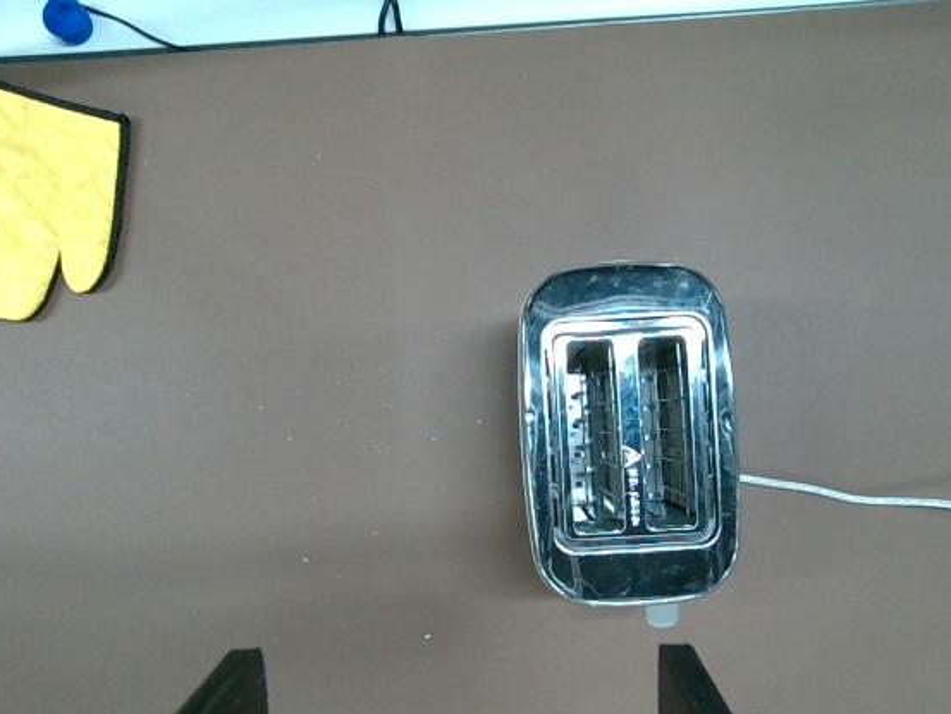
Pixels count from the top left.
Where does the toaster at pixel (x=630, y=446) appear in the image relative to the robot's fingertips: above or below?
In the image, the toaster at pixel (x=630, y=446) is above the robot's fingertips.
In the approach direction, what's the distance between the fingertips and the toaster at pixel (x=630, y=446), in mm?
322 mm along the approach axis.
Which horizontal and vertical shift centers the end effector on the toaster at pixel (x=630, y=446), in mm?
Move the gripper 104 mm to the right and 0 mm up.
